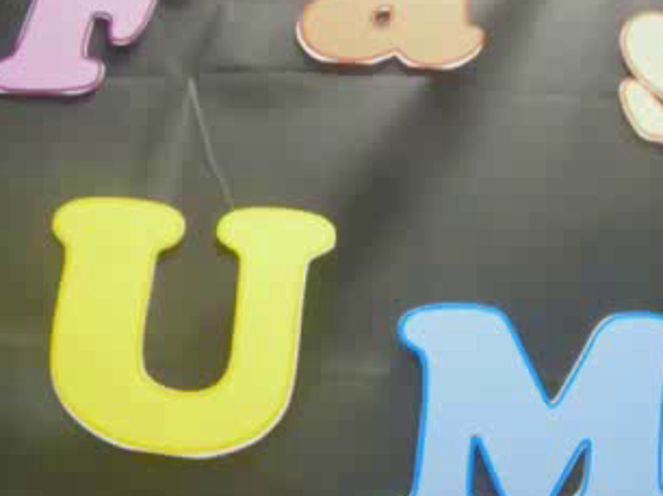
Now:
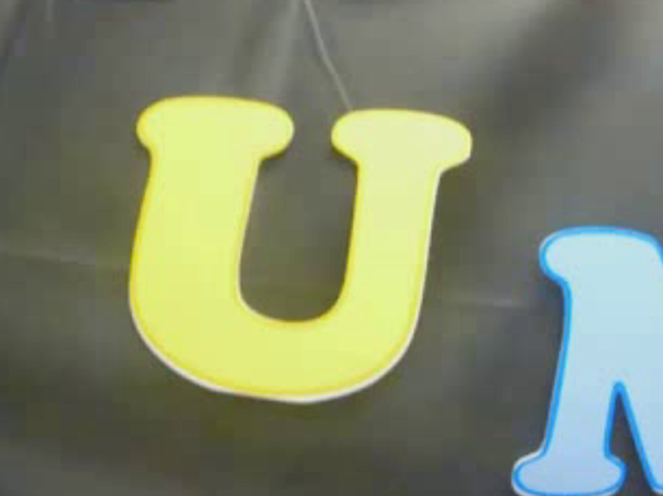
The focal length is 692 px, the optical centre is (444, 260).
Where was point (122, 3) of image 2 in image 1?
[37, 107]
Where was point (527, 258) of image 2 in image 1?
[389, 332]
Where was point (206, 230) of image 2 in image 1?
[113, 313]
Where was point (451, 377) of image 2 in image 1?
[328, 435]
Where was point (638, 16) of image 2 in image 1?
[489, 108]
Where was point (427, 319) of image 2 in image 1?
[303, 386]
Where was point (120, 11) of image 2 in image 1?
[35, 115]
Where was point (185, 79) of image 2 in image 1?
[93, 179]
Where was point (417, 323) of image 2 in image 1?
[293, 390]
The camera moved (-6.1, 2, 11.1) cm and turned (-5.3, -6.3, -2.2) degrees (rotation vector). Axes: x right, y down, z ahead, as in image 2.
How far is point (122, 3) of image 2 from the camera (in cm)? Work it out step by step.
Same point in image 1: (37, 107)
Lens distortion: too large to triangulate
Depth by eye ~ 71.7 cm
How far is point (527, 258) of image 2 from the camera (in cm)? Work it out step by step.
Same point in image 1: (389, 332)
Lens distortion: too large to triangulate
Depth by eye ~ 69.5 cm
